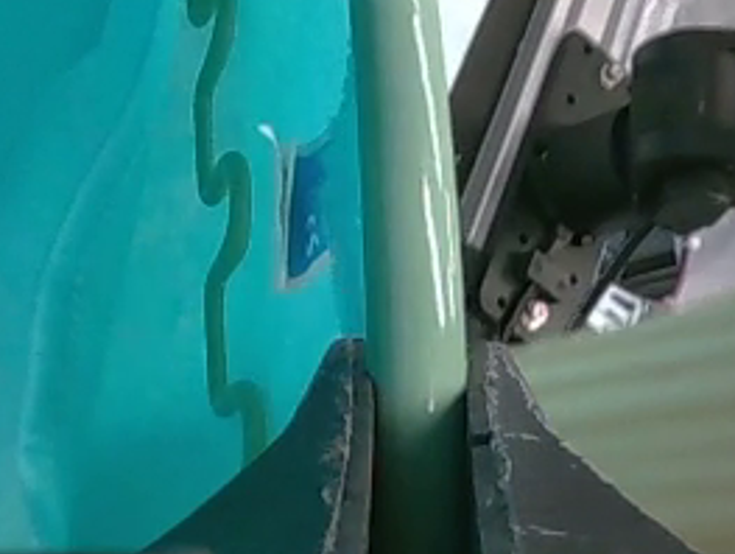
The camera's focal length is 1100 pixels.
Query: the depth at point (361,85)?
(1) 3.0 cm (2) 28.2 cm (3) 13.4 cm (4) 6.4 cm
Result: (3) 13.4 cm
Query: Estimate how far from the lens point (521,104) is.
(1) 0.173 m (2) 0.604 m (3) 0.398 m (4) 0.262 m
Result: (2) 0.604 m
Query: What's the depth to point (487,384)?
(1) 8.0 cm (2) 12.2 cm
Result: (2) 12.2 cm
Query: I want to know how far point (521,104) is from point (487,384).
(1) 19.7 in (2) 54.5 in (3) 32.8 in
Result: (1) 19.7 in
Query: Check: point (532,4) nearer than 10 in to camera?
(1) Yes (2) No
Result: (2) No
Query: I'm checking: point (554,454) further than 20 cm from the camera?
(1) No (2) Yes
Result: (1) No
